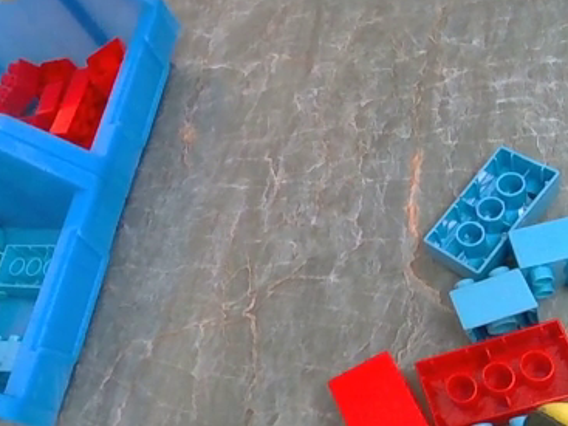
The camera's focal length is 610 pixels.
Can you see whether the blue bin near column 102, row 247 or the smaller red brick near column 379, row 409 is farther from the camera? blue bin
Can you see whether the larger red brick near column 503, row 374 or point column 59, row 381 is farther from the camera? point column 59, row 381
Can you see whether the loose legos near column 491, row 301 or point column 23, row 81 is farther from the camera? point column 23, row 81
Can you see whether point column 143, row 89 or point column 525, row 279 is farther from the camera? point column 143, row 89
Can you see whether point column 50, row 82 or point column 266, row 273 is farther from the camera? point column 50, row 82
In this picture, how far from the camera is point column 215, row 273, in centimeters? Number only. 37.5
